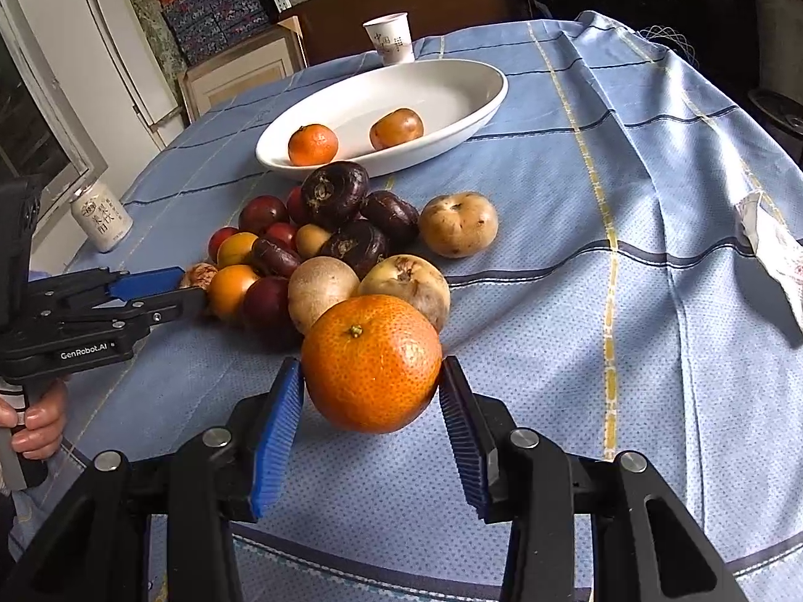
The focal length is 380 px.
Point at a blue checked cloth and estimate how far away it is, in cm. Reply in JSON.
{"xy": [621, 316], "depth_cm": 15.3}
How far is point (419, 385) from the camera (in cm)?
11.0
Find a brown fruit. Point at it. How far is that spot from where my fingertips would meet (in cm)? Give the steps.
Where the fingertips would meet: at (376, 375), depth ~ 12.9 cm
Brown fruit: at (402, 126), depth ~ 27.8 cm
Forward = object depth - fingertip depth = 27.8 - 12.9 = 14.9 cm
Right of the fingertips ~ 2.2 cm
Down from the fingertips ~ -14.7 cm
Distance = sqrt(forward**2 + right**2 + down**2) = sqrt(14.9**2 + 2.2**2 + (-14.7)**2) = 21.0 cm
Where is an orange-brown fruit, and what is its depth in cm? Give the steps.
Location: (371, 354)
Opposite edges: (301, 363), (440, 363)
Size in the image = 440 - 301 = 139 px
True size ~ 4.3 cm
Distance from the camera = focal length * true size / size in the image = 380 * 4.3 / 139 = 11.8 cm
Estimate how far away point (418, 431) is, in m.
0.14
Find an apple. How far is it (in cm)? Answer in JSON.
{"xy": [265, 210], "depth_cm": 27.1}
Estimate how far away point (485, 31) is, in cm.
55.4
